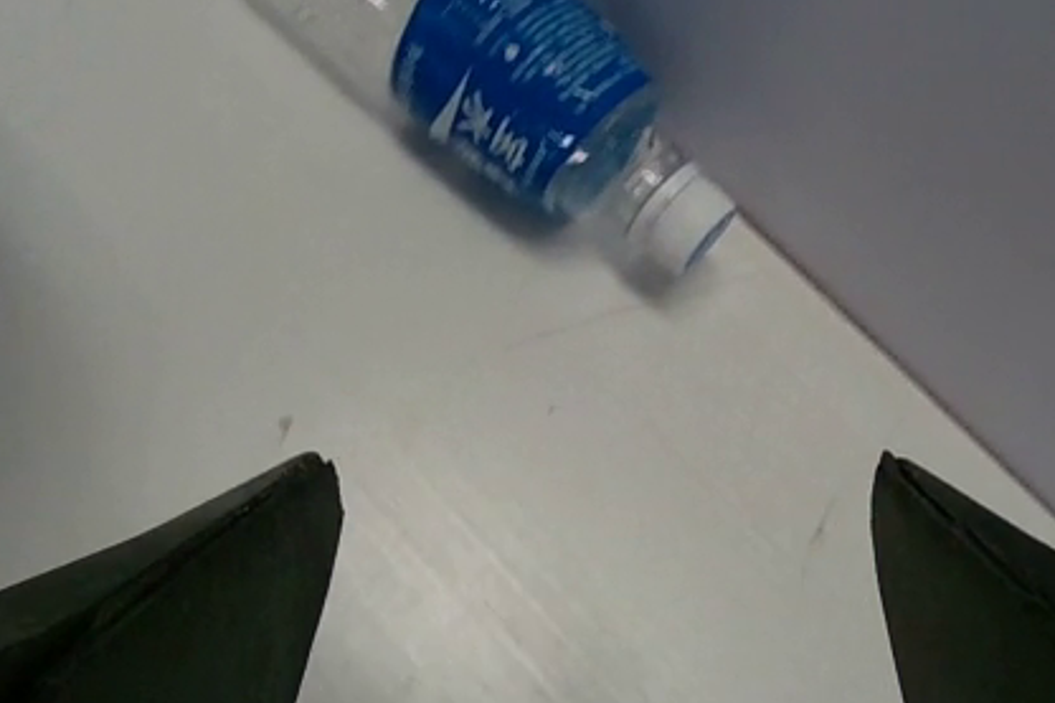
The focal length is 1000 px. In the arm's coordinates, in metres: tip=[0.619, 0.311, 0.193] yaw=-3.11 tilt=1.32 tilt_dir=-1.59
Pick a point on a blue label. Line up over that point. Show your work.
Blue label: at (511, 69)
Where the gripper would land: (518, 650)
Offset right in the image ≈ -0.018 m
Offset up in the image ≈ 0.159 m
Image right, in the arm's axes = (cos(yaw), sin(yaw)) = (cos(-3.11), sin(-3.11)) = (-1.000, -0.032)
Image up, in the arm's axes = (-sin(yaw), cos(yaw)) = (0.032, -1.000)
Move = offset right · image right + offset up · image up = -0.018 · (-1.000, -0.032) + 0.159 · (0.032, -1.000) = (0.023, -0.158) m
Target = tip + move = (0.619, 0.311) + (0.023, -0.158) = (0.642, 0.153) m
Distance to move = √(0.023² + (-0.158)²) = 0.160 m
Already lined up (within 0.02 m)? 0.160 ≥ 0.02, so no
